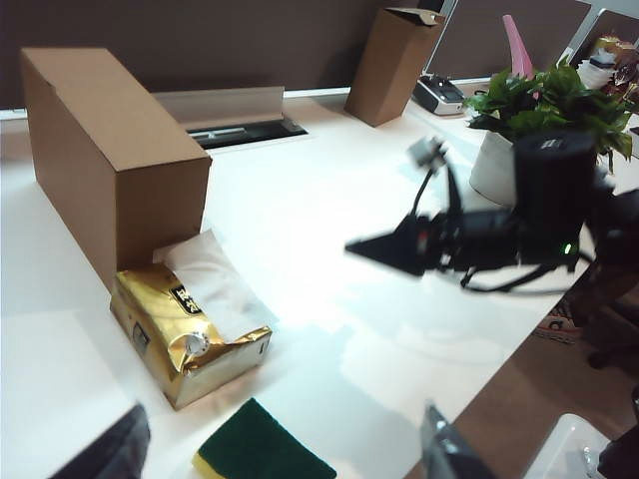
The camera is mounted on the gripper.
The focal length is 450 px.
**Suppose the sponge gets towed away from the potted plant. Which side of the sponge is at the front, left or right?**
left

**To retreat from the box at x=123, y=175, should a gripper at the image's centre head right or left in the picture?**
right

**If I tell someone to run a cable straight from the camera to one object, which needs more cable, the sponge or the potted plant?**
the potted plant

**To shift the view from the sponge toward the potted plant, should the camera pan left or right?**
right

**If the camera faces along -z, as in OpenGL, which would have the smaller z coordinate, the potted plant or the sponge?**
the potted plant

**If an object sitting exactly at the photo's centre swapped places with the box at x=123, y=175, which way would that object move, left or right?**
left

